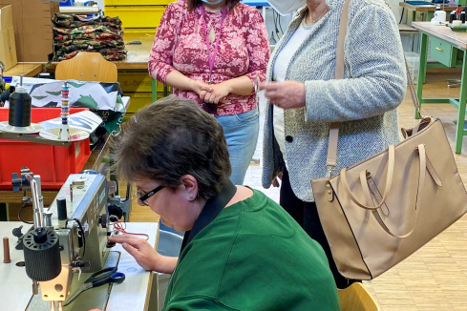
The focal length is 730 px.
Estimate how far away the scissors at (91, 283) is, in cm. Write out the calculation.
Opposite edges: (63, 302), (124, 276)
True size across the view ~ 16.0 cm
Size in the image = sqrt((124 - 63)**2 + (302 - 276)**2) = 66 px
Distance from the camera = focal length * true size / size in the image = 730 * 16.0 / 66 = 177.0 cm
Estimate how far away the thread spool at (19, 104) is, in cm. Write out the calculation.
Opposite edges: (21, 85), (19, 127)
True size across the view ~ 9.9 cm
Size in the image = sqrt((21 - 19)**2 + (127 - 85)**2) = 42 px
Distance from the camera = focal length * true size / size in the image = 730 * 9.9 / 42 = 172.1 cm
